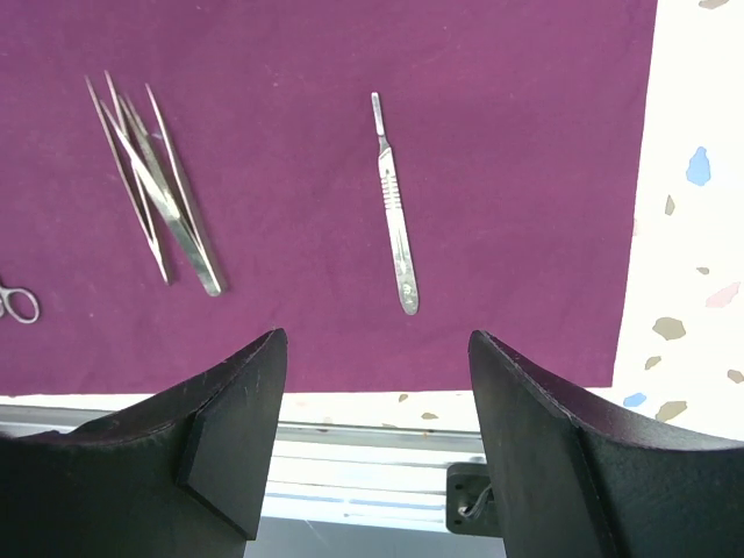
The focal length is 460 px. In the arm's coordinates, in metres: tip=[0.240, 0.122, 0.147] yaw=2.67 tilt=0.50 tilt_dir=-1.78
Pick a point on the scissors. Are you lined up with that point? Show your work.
Scissors: at (6, 293)
Spot straight below the gripper: (411, 227)
Offset right in the picture ≈ -0.300 m
Offset up in the picture ≈ -0.061 m
Picture right, in the arm's axes = (cos(yaw), sin(yaw)) = (cos(2.67), sin(2.67)) = (-0.891, 0.454)
Picture up, in the arm's axes = (-sin(yaw), cos(yaw)) = (-0.454, -0.891)
Move = offset right · picture right + offset up · picture up = -0.300 · (-0.891, 0.454) + (-0.061) · (-0.454, -0.891) = (0.295, -0.082) m
Goal = tip + move = (0.240, 0.122) + (0.295, -0.082) = (0.535, 0.040) m
Distance to move = √(0.295² + (-0.082)²) = 0.306 m
Lined up (within 0.02 m)? 0.306 ≥ 0.02, so no
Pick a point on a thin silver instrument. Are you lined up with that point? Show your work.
Thin silver instrument: at (391, 194)
Spot straight below the gripper: (411, 227)
Offset right in the picture ≈ -0.013 m
Offset up in the picture ≈ 0.019 m
Picture right, in the arm's axes = (cos(yaw), sin(yaw)) = (cos(2.67), sin(2.67)) = (-0.891, 0.454)
Picture up, in the arm's axes = (-sin(yaw), cos(yaw)) = (-0.454, -0.891)
Move = offset right · picture right + offset up · picture up = -0.013 · (-0.891, 0.454) + 0.019 · (-0.454, -0.891) = (0.003, -0.023) m
Goal = tip + move = (0.240, 0.122) + (0.003, -0.023) = (0.243, 0.099) m
Distance to move = √(0.003² + (-0.023)²) = 0.023 m
Lined up (within 0.02 m)? 0.023 ≥ 0.02, so no
